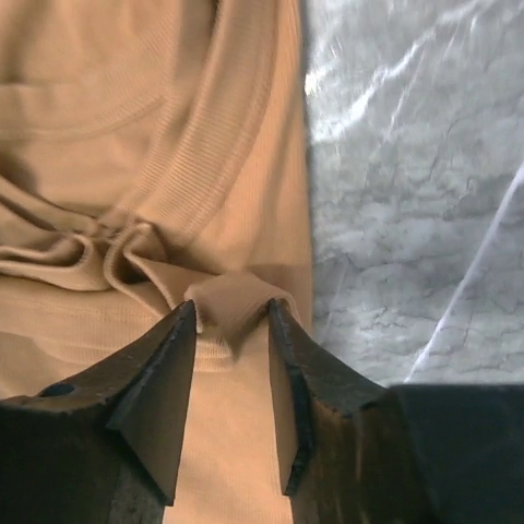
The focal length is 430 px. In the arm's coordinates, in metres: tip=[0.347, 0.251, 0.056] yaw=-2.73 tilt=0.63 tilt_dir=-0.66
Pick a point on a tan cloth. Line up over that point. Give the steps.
Tan cloth: pixel (111, 142)
Spot straight below the gripper: (234, 307)
Error right in the picture ≈ -0.067 m
Error up in the picture ≈ 0.054 m
Picture right, in the arm's axes = (cos(yaw), sin(yaw)) = (cos(-2.73), sin(-2.73)) = (-0.916, -0.400)
Picture up, in the arm's axes = (-sin(yaw), cos(yaw)) = (0.400, -0.916)
Move = error right · picture right + error up · picture up = -0.067 · (-0.916, -0.400) + 0.054 · (0.400, -0.916) = (0.083, -0.023) m
Goal = tip + move = (0.347, 0.251) + (0.083, -0.023) = (0.430, 0.228) m
Length of the move = √(0.083² + (-0.023)²) = 0.086 m
Lined up already (within 0.02 m)? 0.086 ≥ 0.02, so no
